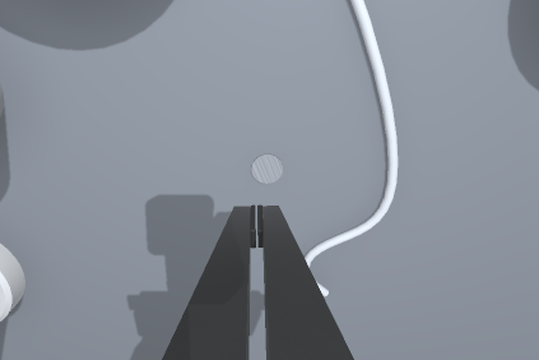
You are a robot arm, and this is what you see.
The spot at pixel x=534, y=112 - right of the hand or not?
yes
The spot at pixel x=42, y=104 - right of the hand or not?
no
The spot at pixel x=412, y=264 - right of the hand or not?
yes
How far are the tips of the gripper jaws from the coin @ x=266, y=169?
0.072 m
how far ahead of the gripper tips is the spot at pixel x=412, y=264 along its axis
0.071 m
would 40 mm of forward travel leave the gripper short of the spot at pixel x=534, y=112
yes
